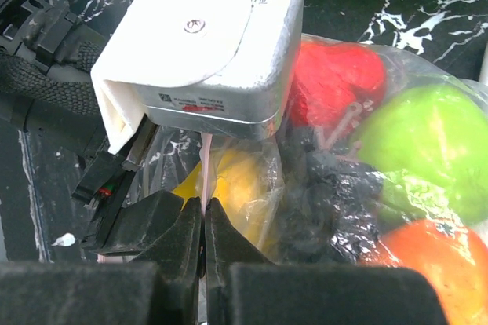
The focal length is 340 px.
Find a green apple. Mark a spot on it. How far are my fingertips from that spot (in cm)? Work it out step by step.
Where the fingertips would meet: pixel (203, 204), depth ≈ 14.9 cm
Green apple: pixel (432, 143), depth ≈ 15.5 cm
Ahead = object depth - fingertip depth = 15.5 - 14.9 = 0.6 cm
Right of the fingertips ≈ 10.6 cm
Down from the fingertips ≈ -2.7 cm
Straight-line distance = sqrt(ahead^2 + right^2 + down^2) = sqrt(0.6^2 + 10.6^2 + (-2.7)^2) = 11.0 cm
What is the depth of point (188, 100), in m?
0.092
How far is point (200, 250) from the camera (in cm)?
9.3
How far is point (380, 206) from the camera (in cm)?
16.1
